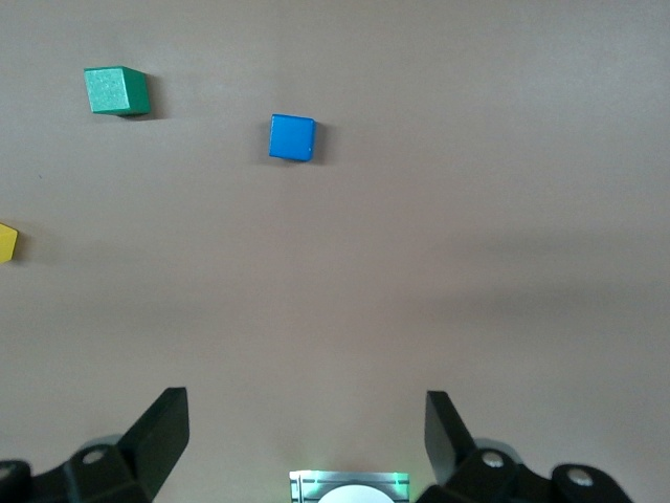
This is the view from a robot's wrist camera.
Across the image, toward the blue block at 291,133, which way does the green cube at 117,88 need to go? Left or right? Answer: right
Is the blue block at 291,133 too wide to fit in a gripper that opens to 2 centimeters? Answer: yes
